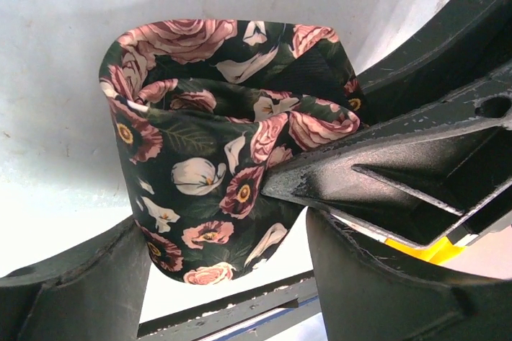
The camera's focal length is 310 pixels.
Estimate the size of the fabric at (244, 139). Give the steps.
Physical size ≈ 9.4 cm
Edges: (214, 19), (273, 253)
Size in the image = sqrt((273 - 214)^2 + (253 - 19)^2) = 241 px
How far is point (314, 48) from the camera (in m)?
0.111
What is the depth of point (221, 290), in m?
0.263
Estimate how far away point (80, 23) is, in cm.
9.4
